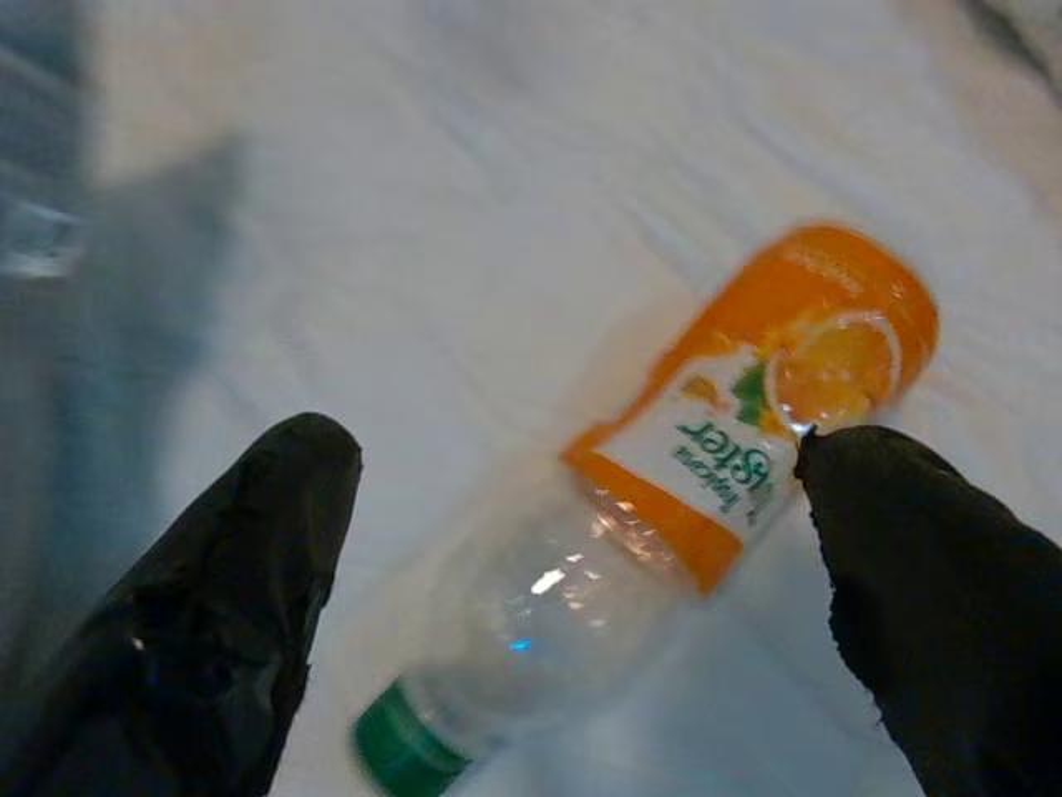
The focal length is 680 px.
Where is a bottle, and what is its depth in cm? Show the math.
Position in the image: (558, 598)
Edges: (565, 452), (711, 592)
Size in pixels = sqrt((711 - 565)**2 + (592 - 452)**2) = 202 px
Physical size ~ 4.8 cm
Depth = focal length * physical size / size in pixels = 680 * 4.8 / 202 = 16.2 cm
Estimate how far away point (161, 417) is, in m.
0.235
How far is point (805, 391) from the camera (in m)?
0.161
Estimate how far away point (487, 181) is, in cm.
26.3
